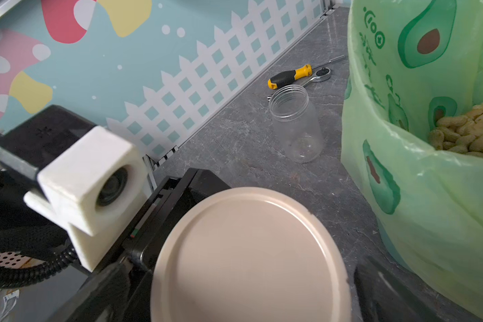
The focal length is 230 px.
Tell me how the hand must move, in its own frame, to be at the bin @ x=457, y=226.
11.8 cm right, 0.1 cm up, 3.0 cm forward

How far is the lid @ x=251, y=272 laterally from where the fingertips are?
0.6 cm right

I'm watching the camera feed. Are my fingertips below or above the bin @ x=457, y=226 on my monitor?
below

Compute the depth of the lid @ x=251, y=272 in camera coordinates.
9.9 cm

